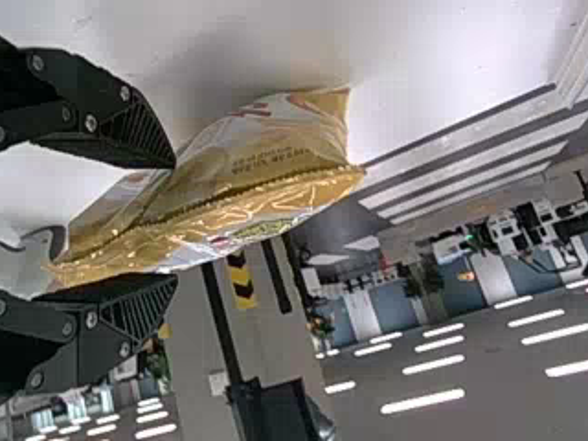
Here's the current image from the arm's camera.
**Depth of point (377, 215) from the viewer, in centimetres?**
512.1

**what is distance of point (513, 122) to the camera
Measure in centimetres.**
310.0

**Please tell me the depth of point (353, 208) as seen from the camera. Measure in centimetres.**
433.3

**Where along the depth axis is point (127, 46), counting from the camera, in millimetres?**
260

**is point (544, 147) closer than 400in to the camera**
Yes

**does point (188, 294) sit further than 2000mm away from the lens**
Yes

